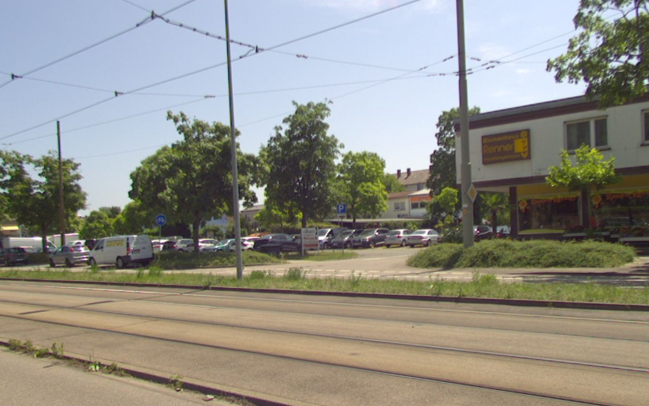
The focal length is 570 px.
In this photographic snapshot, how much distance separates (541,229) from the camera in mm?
29748

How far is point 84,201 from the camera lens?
46461mm

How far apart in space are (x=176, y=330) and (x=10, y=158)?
44725 mm

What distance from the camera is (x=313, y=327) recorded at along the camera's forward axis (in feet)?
30.4

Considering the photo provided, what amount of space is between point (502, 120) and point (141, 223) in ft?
162

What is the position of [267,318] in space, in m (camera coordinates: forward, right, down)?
(10.45, -1.07, 2.09)

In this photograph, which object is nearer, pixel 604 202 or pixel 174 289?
pixel 174 289

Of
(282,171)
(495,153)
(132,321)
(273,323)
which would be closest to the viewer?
(273,323)

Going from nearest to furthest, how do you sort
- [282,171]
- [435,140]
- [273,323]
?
[273,323] < [282,171] < [435,140]

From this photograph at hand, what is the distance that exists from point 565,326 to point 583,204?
21.9 metres

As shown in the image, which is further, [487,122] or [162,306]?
[487,122]

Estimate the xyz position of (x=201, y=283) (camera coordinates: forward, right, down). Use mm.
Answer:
(16788, -3698, 2346)

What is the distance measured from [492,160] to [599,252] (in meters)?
10.1

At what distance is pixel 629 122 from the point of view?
2533cm

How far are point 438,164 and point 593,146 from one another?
3123 centimetres

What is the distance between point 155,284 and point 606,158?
2014 centimetres

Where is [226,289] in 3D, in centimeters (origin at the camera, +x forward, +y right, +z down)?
(1547, -273, 231)

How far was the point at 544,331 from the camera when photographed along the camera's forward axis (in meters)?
8.05

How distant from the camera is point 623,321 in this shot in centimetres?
859

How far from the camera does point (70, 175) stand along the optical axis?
156 feet

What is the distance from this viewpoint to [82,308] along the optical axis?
13.5 m

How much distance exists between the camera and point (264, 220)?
6337 cm
